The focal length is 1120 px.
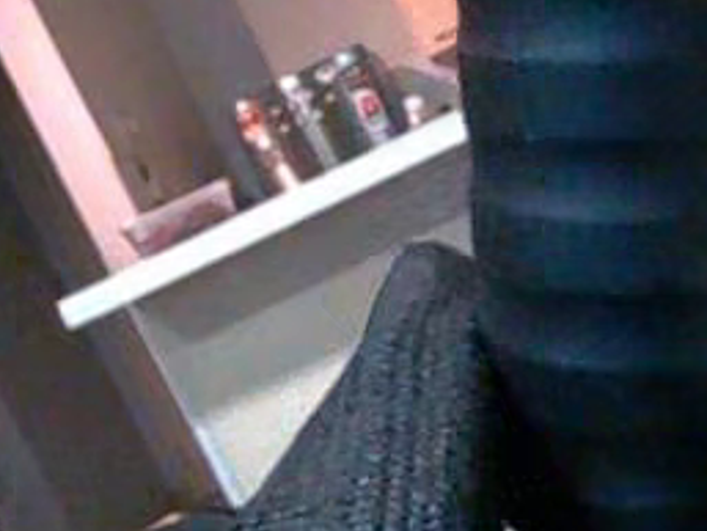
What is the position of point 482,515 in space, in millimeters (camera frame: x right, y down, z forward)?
(8, 15, 68)

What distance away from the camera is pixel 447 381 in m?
0.076

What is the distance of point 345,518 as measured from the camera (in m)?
0.065

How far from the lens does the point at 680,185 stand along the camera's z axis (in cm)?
6.7

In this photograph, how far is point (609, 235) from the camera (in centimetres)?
6.9

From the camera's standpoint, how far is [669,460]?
0.246ft

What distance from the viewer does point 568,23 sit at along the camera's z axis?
0.066 metres

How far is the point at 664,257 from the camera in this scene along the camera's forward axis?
0.225 ft

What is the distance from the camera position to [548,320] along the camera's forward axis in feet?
0.238

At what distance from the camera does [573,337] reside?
2.84 inches
